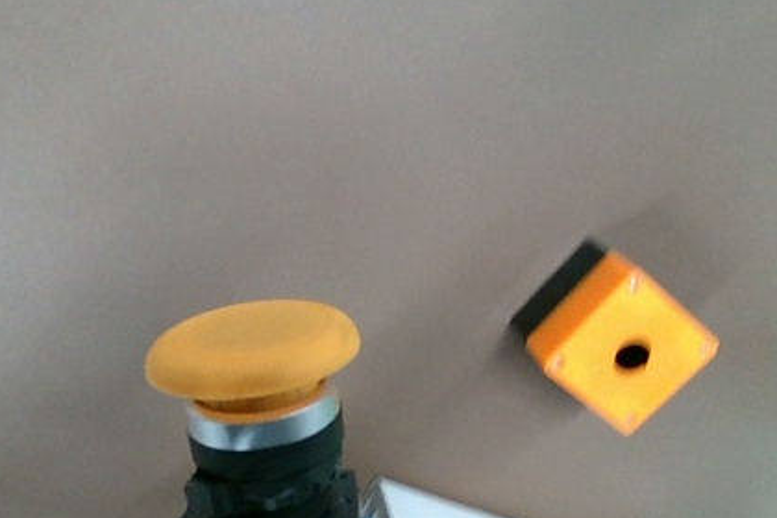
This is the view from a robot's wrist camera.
Q1. I'm wondering whether the yellow button seen at [620, 343] is less wide than 0.2 m.
A1. Yep.

Q2. Along the viewing direction, how far away is the yellow button seen at [620, 343], in m?
A2. 0.40 m.

Q3. What's the depth to the yellow cap seen at [254, 352], in m?
A3. 0.13 m.

